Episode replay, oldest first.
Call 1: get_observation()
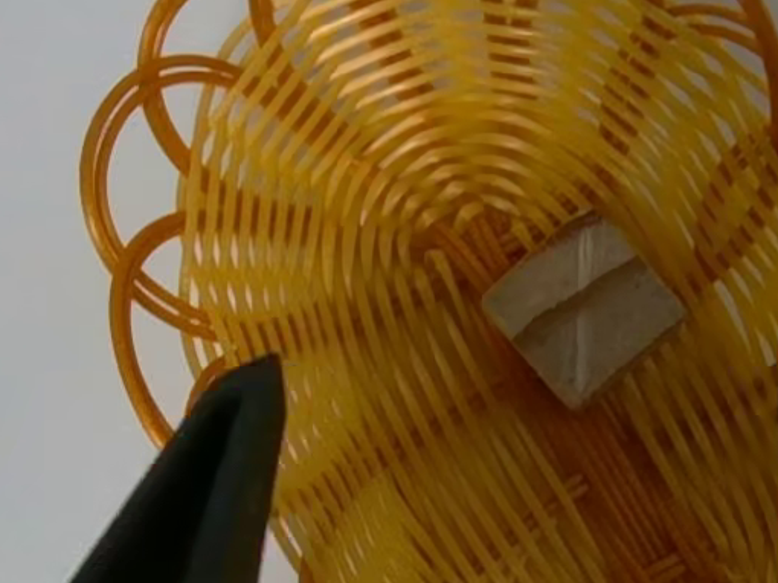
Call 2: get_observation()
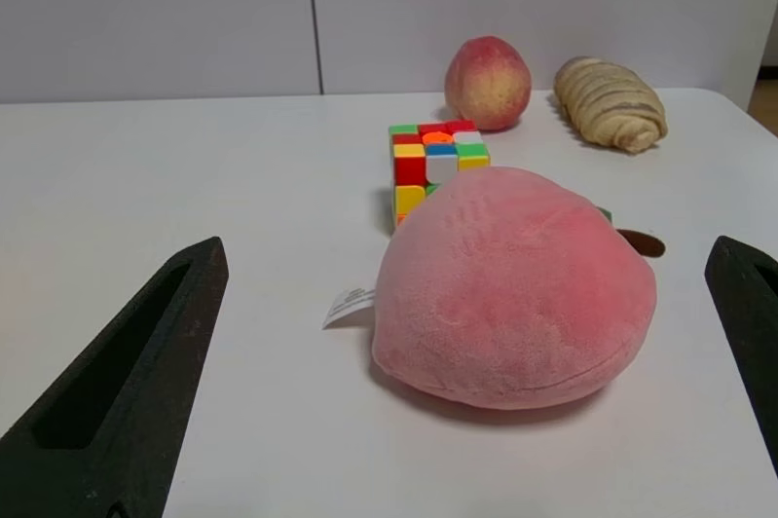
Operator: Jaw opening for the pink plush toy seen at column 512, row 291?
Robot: Measured across, the pink plush toy seen at column 512, row 291 comes to 0.113 metres.
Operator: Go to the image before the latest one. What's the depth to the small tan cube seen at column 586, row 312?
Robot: The small tan cube seen at column 586, row 312 sits 0.178 metres from the camera.
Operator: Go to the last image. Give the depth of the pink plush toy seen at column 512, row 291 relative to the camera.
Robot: The depth at the pink plush toy seen at column 512, row 291 is 0.235 metres.
